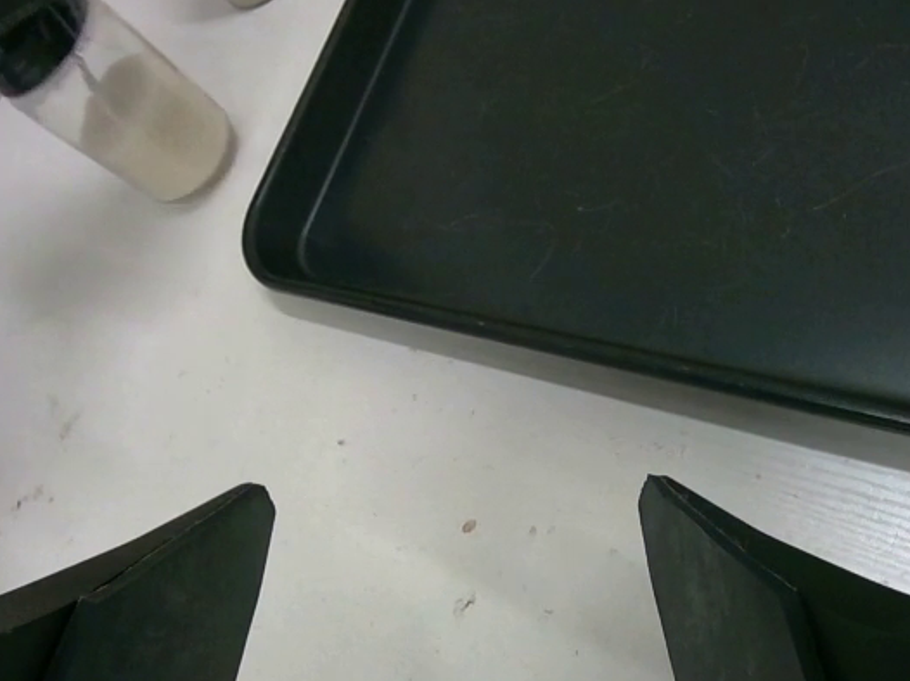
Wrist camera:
- After going 6 cm forward, am I still short of the black tray at <753, 192>?
= Yes.
- gripper has to go left to reach the black tray at <753, 192>?
= No.
